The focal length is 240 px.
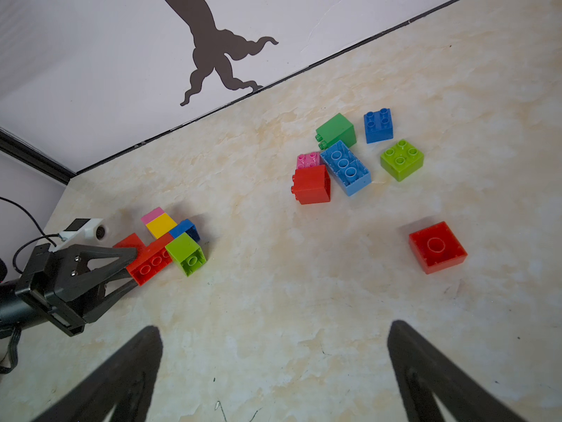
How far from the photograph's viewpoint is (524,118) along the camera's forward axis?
0.253 metres

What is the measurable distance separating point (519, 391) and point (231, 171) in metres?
0.385

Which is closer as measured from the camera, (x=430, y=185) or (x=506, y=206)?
(x=506, y=206)

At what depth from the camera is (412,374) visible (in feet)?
0.280

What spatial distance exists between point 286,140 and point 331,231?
0.172m

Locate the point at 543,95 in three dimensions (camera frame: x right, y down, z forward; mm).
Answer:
(279, -114, 255)

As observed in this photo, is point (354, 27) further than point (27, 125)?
No

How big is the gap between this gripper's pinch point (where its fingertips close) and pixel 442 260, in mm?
177

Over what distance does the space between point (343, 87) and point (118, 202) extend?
1.651 ft

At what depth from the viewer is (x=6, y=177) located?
58.1 centimetres

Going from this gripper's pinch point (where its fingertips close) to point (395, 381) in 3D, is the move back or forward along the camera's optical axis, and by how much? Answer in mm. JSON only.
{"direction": "forward", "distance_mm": 105}

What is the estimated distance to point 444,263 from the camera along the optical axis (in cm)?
20.6

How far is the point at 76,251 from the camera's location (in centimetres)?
28.5

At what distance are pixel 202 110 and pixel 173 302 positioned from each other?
1.347 ft

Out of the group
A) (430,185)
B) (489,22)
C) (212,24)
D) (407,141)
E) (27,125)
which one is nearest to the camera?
(430,185)

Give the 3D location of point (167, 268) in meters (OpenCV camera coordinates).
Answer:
(-0.174, 0.082, 0.360)

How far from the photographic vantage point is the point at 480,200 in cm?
23.5

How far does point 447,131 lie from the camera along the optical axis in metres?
0.280

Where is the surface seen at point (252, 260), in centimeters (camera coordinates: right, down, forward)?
(-3.8, 5.9, 30.8)

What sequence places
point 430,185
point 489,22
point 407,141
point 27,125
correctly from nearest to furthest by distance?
point 430,185 < point 407,141 < point 489,22 < point 27,125

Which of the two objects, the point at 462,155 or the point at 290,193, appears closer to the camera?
the point at 462,155

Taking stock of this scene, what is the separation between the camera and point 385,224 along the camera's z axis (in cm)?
26.1

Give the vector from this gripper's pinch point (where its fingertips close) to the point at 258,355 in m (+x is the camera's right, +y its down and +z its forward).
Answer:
(-0.022, 0.094, 0.156)

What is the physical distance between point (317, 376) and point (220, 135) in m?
0.402

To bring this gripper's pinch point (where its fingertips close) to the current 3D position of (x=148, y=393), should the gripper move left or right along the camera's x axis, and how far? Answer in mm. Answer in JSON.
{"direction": "left", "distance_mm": 47}

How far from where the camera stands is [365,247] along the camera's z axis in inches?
10.20

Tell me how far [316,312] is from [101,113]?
2.095ft
